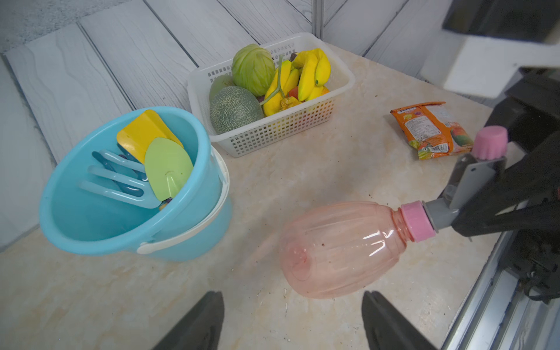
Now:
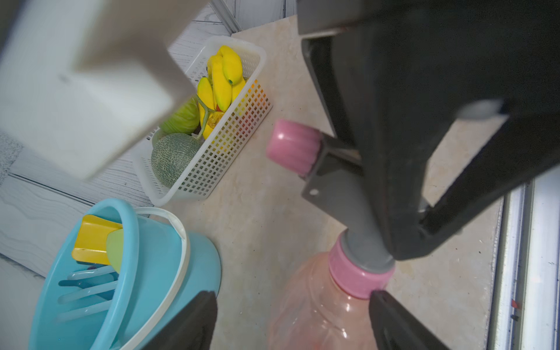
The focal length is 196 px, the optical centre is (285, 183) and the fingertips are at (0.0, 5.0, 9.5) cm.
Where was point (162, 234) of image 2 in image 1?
[211, 168]
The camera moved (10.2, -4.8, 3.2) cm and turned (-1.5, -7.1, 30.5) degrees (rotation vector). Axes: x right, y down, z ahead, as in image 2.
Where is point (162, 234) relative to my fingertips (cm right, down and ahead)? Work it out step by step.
In image 1: (211, 168)
Lens distortion: small
Without the rotation = (211, 168) rotated by (1.5, 7.1, -30.5) degrees = (238, 196)
Shift in x = 238 - 162 = 76 px
Pixels from centre = 238 - 285 = -47 px
Depth = (focal length × move right - pixels from centre × move ahead) / shift = (196 × 10.2 - (-47) × 3.2) / 76 = (1999.2 - (-150.4)) / 76 = 2149.6 / 76 = 28.3 cm
Right of the camera ≈ -17.8 cm
Down from the camera ≈ 6.8 cm
Offset = (right, down, depth) - fingertips = (-17.8, 6.8, 28.3) - (0.0, 5.0, 9.5) = (-17.8, 1.8, 18.8) cm
Is that point where the fingertips would close? no
